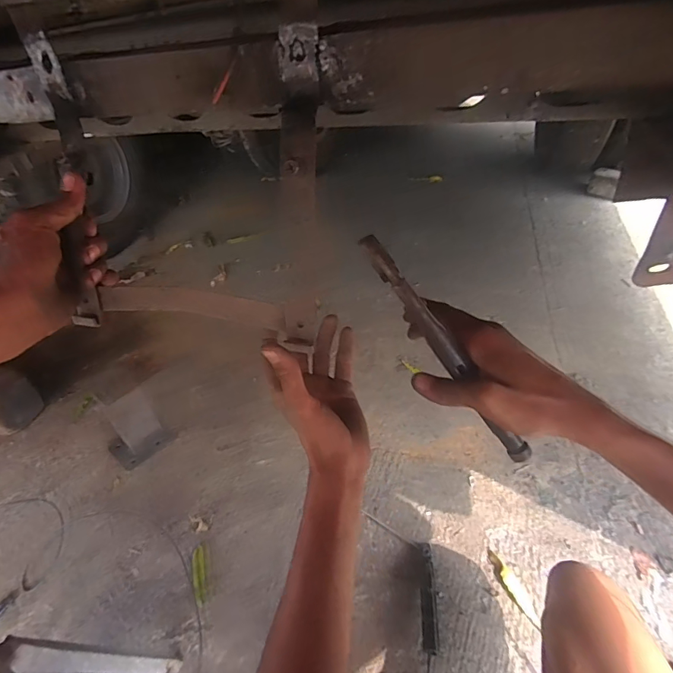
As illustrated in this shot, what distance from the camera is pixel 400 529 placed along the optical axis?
0.939 meters

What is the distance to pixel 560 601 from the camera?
62.5cm

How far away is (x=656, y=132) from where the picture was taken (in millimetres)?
395

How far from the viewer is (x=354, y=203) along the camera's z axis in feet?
9.218

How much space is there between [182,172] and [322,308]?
60.69 inches

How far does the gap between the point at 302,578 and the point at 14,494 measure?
1147 mm

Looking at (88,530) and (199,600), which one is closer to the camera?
(199,600)

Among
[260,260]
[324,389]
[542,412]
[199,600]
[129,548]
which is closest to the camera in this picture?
[542,412]

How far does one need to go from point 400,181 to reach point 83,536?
2339 mm

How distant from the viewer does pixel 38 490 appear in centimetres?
107.7

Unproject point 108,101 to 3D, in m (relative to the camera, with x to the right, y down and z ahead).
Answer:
(-0.186, -0.191, 0.327)

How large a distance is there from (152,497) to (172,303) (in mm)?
865

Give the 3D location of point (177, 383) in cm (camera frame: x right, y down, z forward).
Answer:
(-52.2, 15.1, 132.3)

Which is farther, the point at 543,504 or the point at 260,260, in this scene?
the point at 260,260

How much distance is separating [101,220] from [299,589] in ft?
7.484

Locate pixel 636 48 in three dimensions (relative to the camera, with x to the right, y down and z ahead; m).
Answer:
(0.162, -0.157, 0.241)

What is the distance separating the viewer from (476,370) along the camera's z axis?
0.328m

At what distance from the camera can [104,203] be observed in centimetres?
207.3

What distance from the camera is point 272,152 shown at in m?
2.294

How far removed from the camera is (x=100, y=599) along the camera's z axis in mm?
871

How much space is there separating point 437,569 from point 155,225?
7.889 ft

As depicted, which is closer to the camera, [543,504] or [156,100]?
[156,100]

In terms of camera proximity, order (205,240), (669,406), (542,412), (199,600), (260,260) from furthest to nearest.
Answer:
1. (205,240)
2. (260,260)
3. (669,406)
4. (199,600)
5. (542,412)
